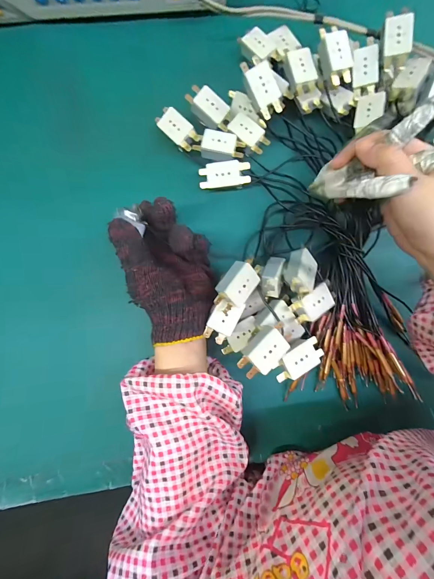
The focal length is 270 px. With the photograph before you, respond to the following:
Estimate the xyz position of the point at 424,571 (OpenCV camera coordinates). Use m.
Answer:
(0.101, 0.137, 0.132)

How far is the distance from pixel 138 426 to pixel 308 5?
0.563 metres

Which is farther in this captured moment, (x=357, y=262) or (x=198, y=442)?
(x=357, y=262)

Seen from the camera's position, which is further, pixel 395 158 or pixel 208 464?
pixel 208 464

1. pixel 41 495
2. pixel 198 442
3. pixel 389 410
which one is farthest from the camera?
pixel 389 410

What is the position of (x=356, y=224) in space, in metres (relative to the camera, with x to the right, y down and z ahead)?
(0.156, -0.073, 0.305)

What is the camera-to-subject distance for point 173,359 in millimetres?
275

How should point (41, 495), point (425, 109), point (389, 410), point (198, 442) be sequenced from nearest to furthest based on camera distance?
point (425, 109)
point (198, 442)
point (41, 495)
point (389, 410)

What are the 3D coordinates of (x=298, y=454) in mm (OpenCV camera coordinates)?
(92, 187, 308)

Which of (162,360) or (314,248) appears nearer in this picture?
(162,360)

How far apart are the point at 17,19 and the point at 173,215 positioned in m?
0.318

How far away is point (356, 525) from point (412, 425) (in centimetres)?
24.2

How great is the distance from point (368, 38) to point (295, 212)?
214 mm

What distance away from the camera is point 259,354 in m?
0.250

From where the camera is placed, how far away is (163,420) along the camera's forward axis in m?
0.258

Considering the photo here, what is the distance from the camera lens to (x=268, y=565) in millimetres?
181

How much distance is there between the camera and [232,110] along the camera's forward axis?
1.105 feet

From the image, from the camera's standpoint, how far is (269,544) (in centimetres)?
19.1

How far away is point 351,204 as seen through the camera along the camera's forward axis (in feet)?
0.980

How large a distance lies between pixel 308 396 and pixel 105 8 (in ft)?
1.729

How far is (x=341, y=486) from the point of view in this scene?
19.8 centimetres

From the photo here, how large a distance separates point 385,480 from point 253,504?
0.133 metres

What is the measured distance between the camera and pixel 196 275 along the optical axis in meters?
0.287
